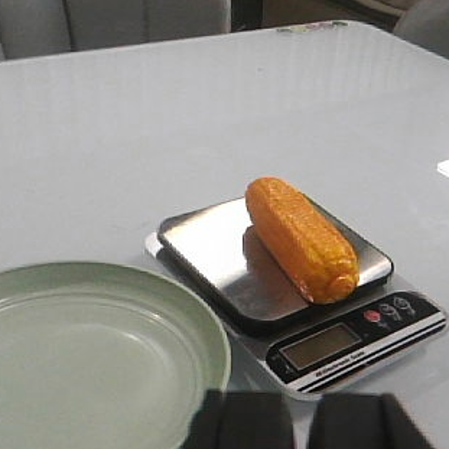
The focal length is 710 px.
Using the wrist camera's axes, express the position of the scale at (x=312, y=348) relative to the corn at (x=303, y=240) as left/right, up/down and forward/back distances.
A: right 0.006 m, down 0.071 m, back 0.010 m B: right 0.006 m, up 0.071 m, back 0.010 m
A
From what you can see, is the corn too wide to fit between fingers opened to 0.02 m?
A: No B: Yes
B
